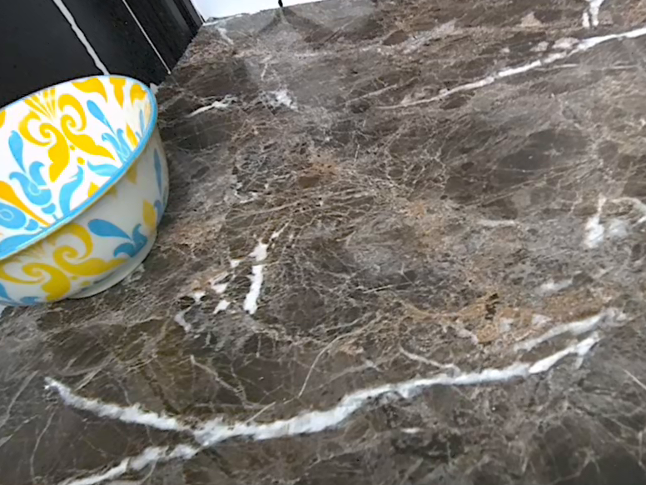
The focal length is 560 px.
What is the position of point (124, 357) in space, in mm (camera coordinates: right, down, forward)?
(-77, 46, 266)

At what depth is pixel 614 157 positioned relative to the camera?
0.229 metres

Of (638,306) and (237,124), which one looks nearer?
(638,306)

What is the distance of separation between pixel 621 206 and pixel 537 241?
0.126 feet

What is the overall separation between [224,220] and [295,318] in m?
0.083

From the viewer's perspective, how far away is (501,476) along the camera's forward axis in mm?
161

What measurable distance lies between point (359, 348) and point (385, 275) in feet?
0.114

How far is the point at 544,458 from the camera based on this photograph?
15.9 centimetres

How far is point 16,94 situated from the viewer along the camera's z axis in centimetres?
38.8

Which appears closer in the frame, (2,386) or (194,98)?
(2,386)

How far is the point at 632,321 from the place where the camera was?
0.175m

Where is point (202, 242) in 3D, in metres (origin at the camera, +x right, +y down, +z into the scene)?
(-0.053, 0.001, 0.300)

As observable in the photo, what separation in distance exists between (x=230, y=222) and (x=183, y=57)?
20.2cm

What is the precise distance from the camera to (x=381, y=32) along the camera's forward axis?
38.3cm

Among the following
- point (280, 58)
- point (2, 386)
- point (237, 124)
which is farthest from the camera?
point (280, 58)

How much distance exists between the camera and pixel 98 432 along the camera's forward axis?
0.798 feet

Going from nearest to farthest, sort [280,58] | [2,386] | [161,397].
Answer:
[161,397] → [2,386] → [280,58]

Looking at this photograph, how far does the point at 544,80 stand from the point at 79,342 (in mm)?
251

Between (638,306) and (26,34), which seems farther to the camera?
(26,34)

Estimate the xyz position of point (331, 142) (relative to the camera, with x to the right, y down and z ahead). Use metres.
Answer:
(0.008, -0.050, 0.319)

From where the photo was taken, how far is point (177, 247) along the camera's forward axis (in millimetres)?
305

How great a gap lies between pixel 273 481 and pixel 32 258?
0.130 meters

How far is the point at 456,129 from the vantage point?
286 millimetres
